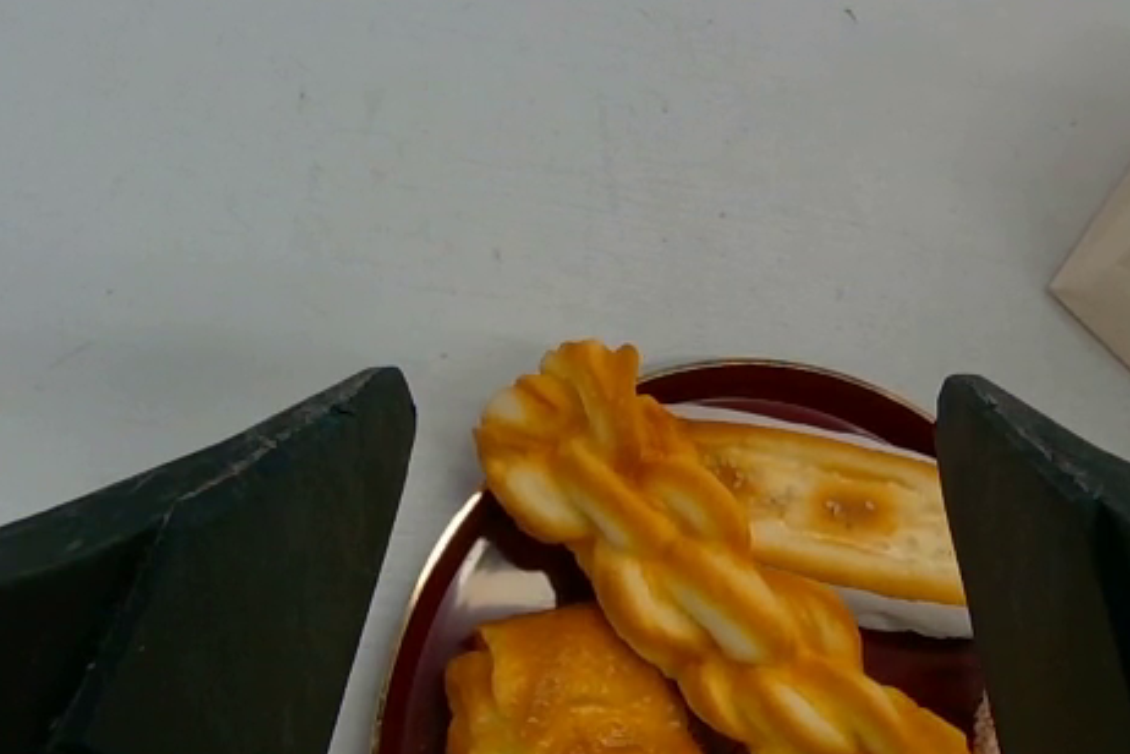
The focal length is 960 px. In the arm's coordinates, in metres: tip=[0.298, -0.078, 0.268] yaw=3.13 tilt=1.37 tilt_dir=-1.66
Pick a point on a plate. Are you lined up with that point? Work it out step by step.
Plate: at (485, 571)
Going straight down, the gripper lands at: (474, 610)
Gap right in the image ≈ 0.003 m
Gap up in the image ≈ 0.014 m
Image right, in the arm's axes = (cos(yaw), sin(yaw)) = (cos(3.13), sin(3.13)) = (-1.000, 0.012)
Image up, in the arm's axes = (-sin(yaw), cos(yaw)) = (-0.012, -1.000)
Move = gap right * image right + gap up * image up = 0.003 * (-1.000, 0.012) + 0.014 * (-0.012, -1.000) = (-0.003, -0.014) m
Target = tip + move = (0.298, -0.078) + (-0.003, -0.014) = (0.295, -0.092) m
Distance to move = sqrt((-0.003)^2 + (-0.014)^2) = 0.014 m
Lined up (within 0.02 m)? 0.014 < 0.02, so yes
